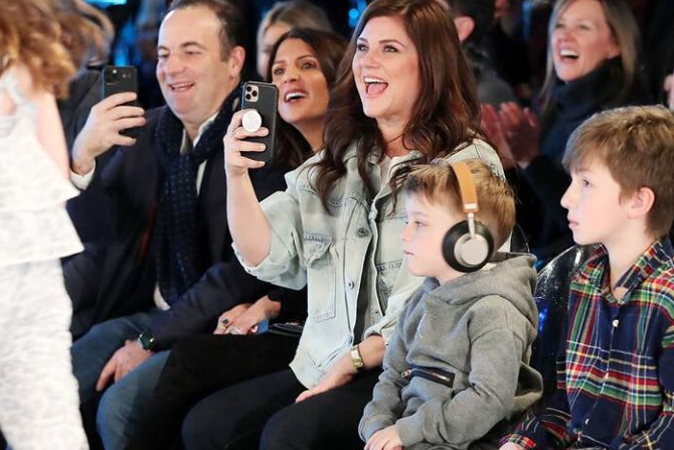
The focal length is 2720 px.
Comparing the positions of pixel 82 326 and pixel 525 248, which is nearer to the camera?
pixel 525 248

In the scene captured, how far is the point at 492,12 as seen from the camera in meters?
9.51

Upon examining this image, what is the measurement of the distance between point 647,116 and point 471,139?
1.12 meters

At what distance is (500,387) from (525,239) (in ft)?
3.89

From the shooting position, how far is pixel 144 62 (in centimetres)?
1081

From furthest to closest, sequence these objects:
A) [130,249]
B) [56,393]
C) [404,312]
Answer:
[130,249] > [404,312] > [56,393]

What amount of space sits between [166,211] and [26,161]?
9.93ft

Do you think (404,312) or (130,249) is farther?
(130,249)

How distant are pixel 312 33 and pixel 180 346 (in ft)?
4.81

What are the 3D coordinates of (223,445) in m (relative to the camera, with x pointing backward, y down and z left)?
(-6.56, 0.53, 0.27)

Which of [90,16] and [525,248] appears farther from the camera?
[90,16]

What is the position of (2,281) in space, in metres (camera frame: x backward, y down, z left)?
(-4.92, 0.10, 0.60)

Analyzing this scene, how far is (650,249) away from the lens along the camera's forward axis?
213 inches

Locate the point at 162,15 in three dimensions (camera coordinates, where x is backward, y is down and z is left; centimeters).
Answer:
(-998, -77, 64)

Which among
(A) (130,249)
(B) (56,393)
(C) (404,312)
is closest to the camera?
(B) (56,393)

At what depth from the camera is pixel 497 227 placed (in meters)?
5.92

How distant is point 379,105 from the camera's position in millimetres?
6664

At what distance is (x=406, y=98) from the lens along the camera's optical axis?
6714 mm

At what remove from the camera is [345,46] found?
8.13 m

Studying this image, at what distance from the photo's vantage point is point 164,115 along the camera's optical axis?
8.30 metres

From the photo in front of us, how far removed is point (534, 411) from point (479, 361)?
33 centimetres

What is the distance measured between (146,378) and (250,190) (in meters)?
0.92

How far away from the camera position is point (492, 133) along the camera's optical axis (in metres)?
8.40
